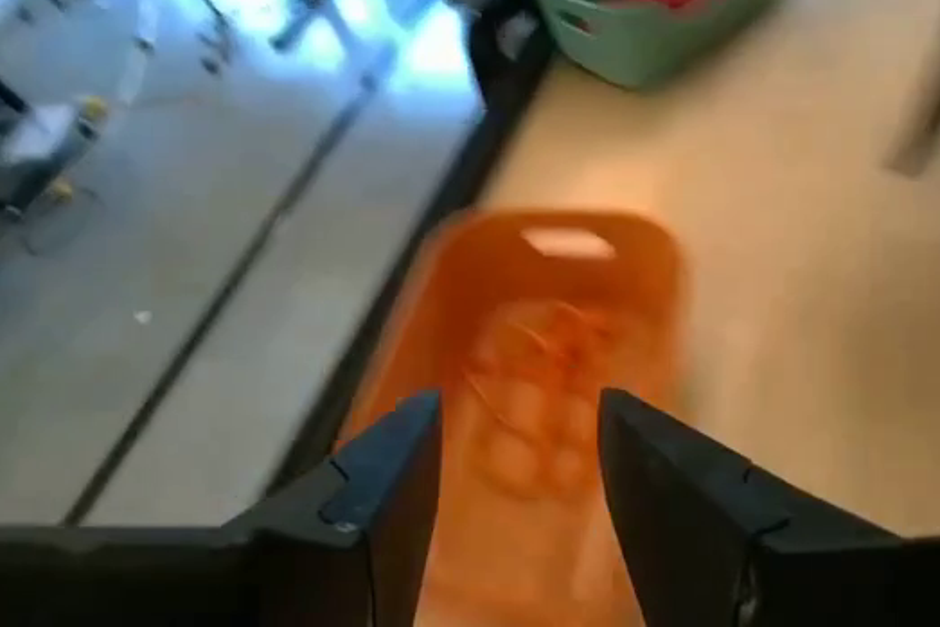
finger alignment to the teal basket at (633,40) (centimeters; use signs: + is left and down) = -7.7, -8.6
camera-to-orange plastic tub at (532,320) distance (centimeters) = 26.0
forward reach from fingertips to the teal basket (centimeters) = 25.1
the orange plastic tub side-to-side offset from the fingertips (centimeters; count left as positive) = -1.6
